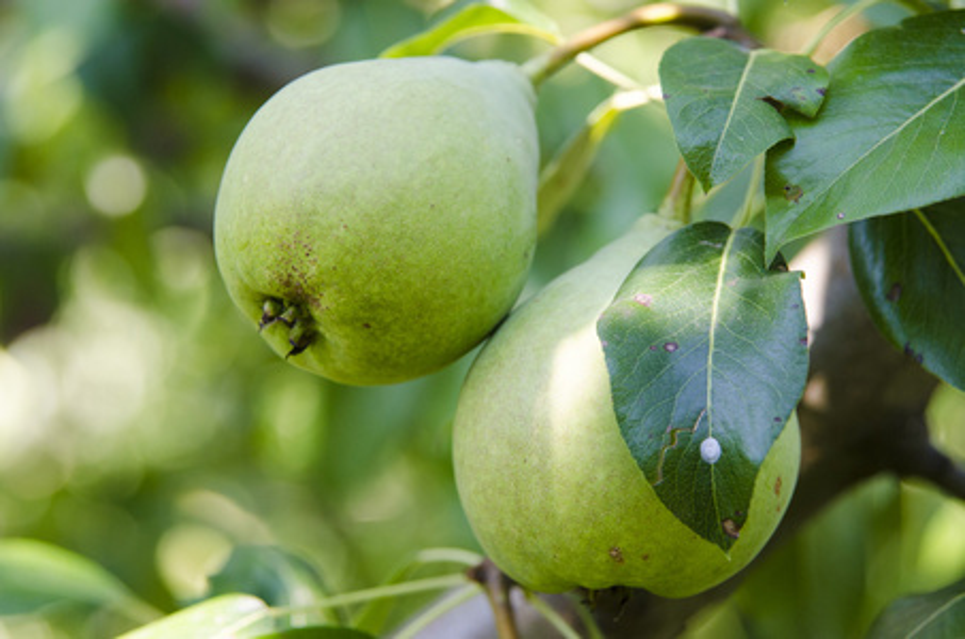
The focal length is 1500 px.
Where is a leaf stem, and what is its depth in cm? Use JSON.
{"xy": [380, 593], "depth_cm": 36.3}
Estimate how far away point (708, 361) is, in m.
0.275
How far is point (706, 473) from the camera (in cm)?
26.7
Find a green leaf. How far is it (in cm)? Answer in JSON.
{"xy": [704, 371], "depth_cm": 27.4}
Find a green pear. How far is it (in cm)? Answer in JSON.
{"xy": [582, 454], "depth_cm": 28.4}
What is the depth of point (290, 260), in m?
0.298
